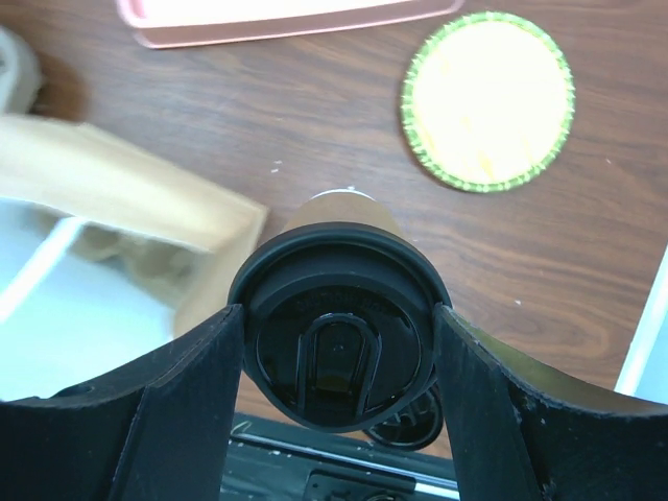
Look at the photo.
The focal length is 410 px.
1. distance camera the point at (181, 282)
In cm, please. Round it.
Close to 44 cm.
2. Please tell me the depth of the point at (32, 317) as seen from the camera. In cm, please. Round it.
Around 45 cm.
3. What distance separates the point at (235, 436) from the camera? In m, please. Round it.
It's about 0.49 m away.
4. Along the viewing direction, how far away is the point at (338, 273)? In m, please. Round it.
0.13 m, roughly.
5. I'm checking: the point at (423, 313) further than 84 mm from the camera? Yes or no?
yes
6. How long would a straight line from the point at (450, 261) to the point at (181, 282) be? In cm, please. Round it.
Estimated: 30 cm.
